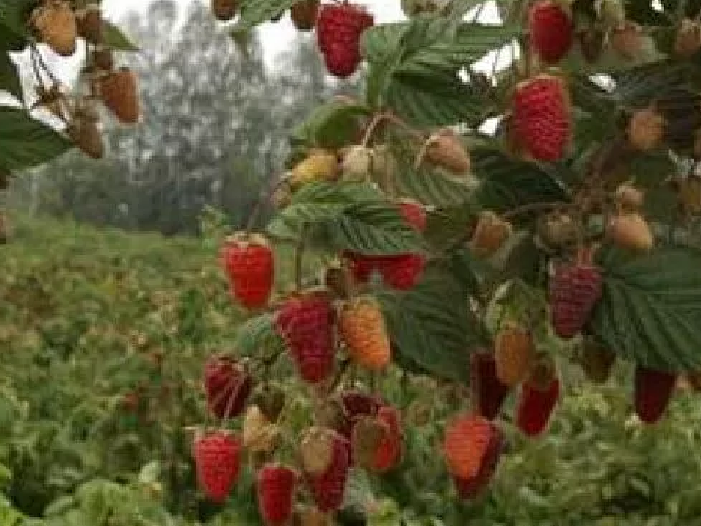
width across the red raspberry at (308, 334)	2 centimeters
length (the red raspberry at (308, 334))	3 centimeters
